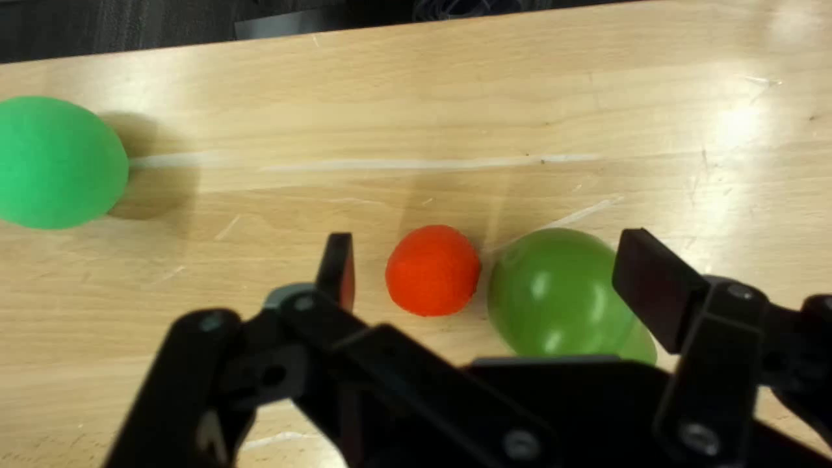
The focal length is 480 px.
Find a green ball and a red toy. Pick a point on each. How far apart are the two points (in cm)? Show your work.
Green ball: at (58, 162), depth ≈ 20.2 cm
Red toy: at (432, 269), depth ≈ 21.0 cm
Offset across the image ≈ 16.5 cm
Depth offset = 21.0 − 20.2 = 0.8 cm
Straight-line distance = √(offset across the image² + depth offset²) = √(16.5² + 0.8²) = 16.5 cm
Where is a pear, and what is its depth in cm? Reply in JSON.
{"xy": [562, 292], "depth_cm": 19.7}
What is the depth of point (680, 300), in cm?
12.3
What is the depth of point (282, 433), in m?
0.270
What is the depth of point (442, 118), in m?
0.244
